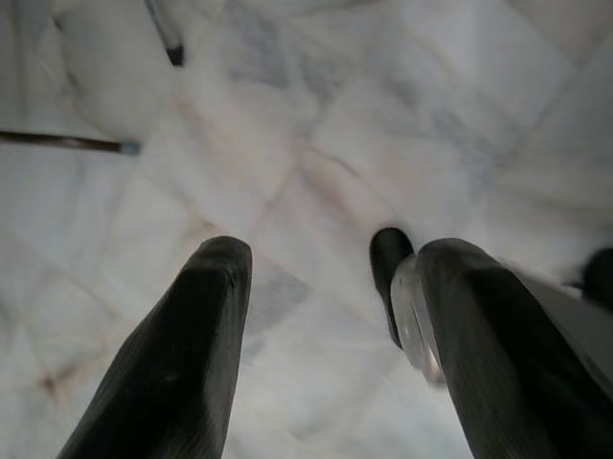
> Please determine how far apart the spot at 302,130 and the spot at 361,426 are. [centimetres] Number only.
50.2
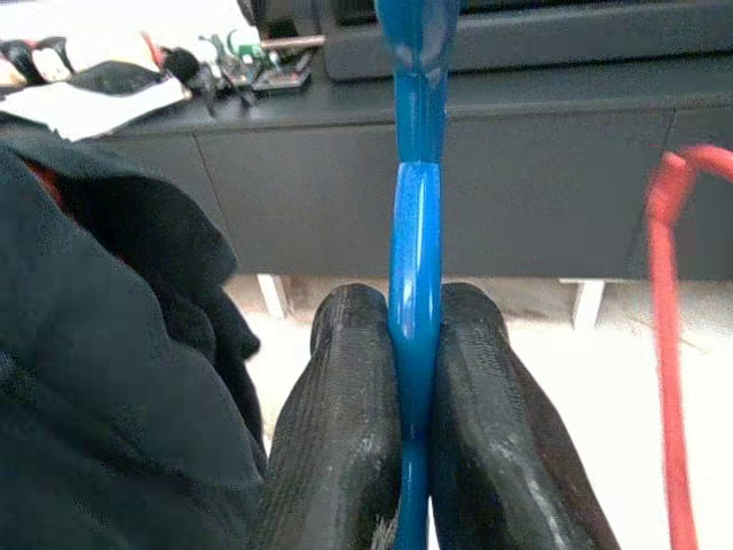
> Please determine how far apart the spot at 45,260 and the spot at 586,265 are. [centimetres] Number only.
85.5
